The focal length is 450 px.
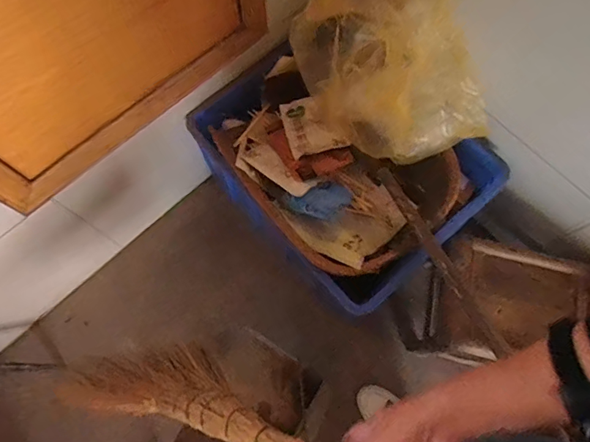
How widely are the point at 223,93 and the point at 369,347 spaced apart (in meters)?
0.79

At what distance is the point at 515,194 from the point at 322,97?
21.98 inches

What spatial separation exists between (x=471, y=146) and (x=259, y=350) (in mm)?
721

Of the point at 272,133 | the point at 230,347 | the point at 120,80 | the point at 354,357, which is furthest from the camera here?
the point at 354,357

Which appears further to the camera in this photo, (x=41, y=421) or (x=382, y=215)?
(x=41, y=421)

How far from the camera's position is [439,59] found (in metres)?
0.87

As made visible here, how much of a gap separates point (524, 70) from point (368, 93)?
0.32 meters

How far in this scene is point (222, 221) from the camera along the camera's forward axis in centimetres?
138.3

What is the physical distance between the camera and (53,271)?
116.7 cm

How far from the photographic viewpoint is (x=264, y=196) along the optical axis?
96.8 cm

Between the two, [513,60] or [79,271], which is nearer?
[513,60]

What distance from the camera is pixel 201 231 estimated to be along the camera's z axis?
4.532ft

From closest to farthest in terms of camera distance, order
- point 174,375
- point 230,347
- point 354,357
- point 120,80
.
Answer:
1. point 174,375
2. point 120,80
3. point 230,347
4. point 354,357

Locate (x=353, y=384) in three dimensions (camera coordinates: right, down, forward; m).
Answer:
(0.166, 0.464, 1.267)

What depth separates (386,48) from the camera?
2.763 feet

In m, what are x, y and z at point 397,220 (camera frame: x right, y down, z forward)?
(0.238, -0.001, 1.033)

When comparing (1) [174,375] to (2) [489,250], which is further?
(2) [489,250]

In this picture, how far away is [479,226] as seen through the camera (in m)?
1.34

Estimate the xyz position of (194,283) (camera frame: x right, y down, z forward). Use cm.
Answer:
(-31.1, 19.3, 140.4)

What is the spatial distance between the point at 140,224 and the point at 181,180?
0.17 meters

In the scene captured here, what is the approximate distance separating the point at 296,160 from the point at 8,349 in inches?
34.04

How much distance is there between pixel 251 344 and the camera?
1136 millimetres

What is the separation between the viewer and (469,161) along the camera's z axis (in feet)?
3.54
